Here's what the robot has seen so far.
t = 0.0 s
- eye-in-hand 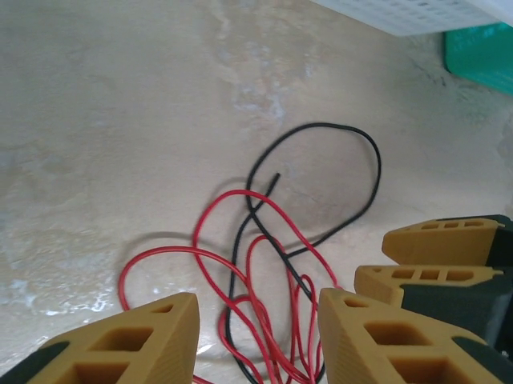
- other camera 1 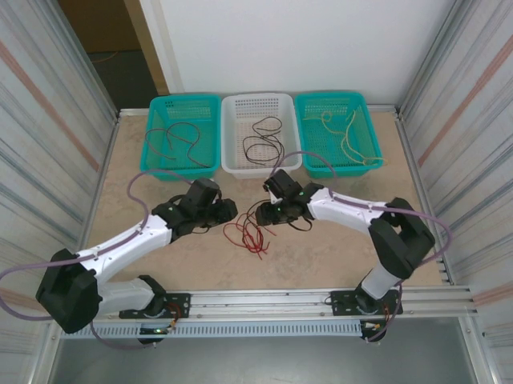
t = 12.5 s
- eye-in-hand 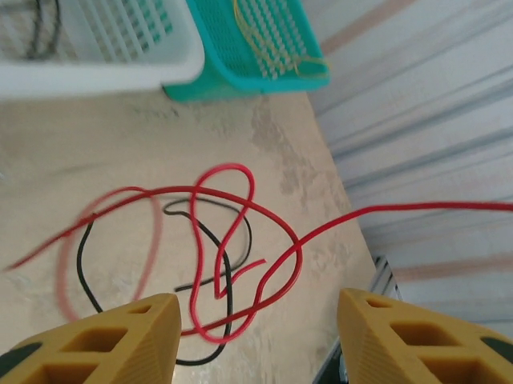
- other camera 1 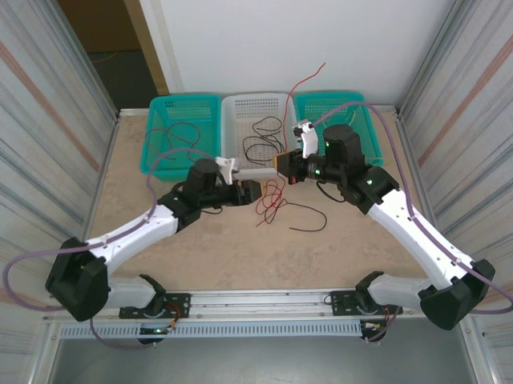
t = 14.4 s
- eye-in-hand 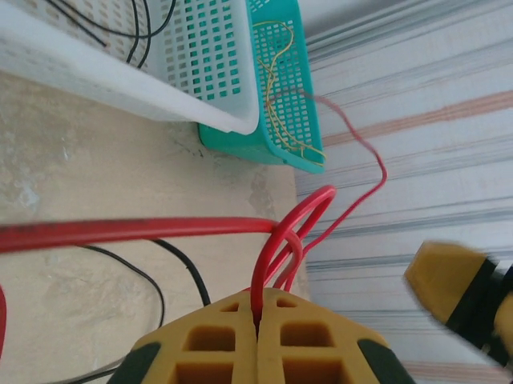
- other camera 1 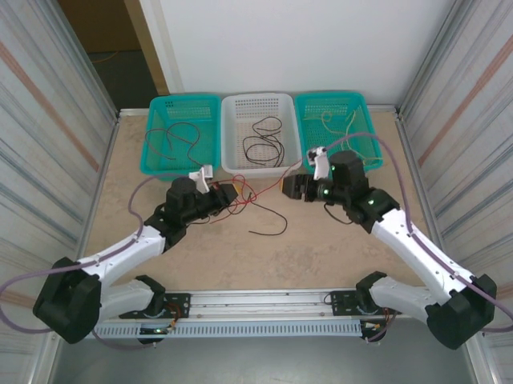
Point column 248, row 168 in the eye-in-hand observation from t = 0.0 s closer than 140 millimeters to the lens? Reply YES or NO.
NO
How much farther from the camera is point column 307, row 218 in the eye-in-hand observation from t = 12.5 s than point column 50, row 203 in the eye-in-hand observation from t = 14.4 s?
284 millimeters
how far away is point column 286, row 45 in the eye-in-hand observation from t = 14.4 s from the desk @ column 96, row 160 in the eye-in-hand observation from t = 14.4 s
about 445 millimeters
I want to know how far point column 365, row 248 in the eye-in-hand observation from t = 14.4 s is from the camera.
about 713 millimeters
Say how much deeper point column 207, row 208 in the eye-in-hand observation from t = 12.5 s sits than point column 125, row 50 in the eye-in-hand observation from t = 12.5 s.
about 76 millimeters
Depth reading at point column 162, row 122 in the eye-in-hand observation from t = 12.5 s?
about 340 millimeters
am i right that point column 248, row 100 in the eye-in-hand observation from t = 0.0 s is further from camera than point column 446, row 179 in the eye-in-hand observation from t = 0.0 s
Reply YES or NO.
NO
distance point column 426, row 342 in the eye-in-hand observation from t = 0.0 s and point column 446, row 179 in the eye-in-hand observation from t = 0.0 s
about 318 millimeters
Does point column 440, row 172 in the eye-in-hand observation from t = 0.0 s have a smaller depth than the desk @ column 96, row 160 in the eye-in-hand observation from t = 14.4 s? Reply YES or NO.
NO
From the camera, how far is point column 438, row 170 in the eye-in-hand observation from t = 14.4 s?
about 664 millimeters
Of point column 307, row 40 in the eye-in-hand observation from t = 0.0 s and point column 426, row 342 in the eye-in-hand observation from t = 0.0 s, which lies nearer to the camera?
point column 426, row 342 in the eye-in-hand observation from t = 0.0 s
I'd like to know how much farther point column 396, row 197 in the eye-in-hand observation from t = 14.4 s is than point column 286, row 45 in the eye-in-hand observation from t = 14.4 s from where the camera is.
about 115 millimeters
